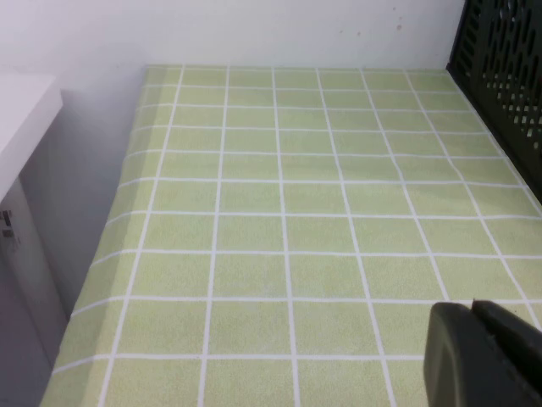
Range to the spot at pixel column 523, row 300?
31.8 centimeters

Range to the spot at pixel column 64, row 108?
58.0 centimeters

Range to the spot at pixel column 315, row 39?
55.6 centimeters

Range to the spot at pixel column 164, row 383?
26.2 centimeters

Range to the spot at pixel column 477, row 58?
51.4 centimeters

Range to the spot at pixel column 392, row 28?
55.4 centimeters

